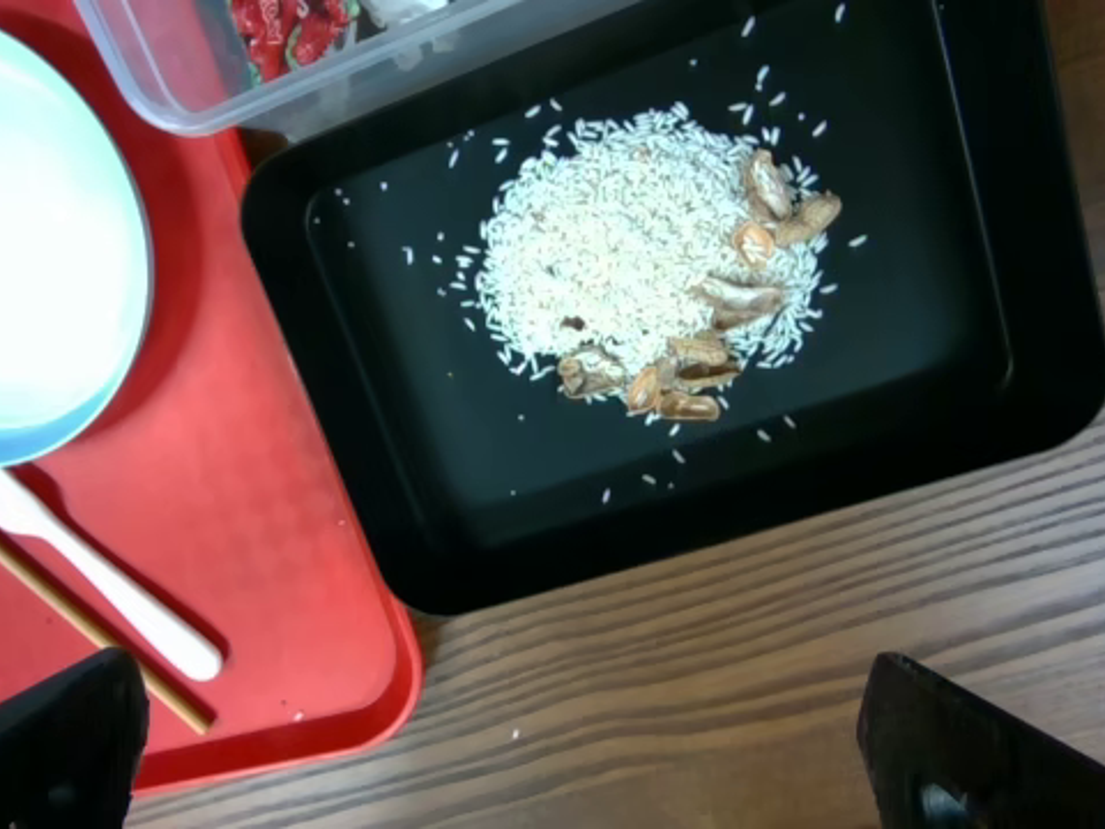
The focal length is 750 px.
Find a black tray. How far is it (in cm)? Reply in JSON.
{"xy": [947, 378], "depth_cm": 29.0}
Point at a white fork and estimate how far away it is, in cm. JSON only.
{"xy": [10, 505], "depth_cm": 34.0}
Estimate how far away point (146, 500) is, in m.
0.340
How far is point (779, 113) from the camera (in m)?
0.274
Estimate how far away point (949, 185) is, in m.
0.273
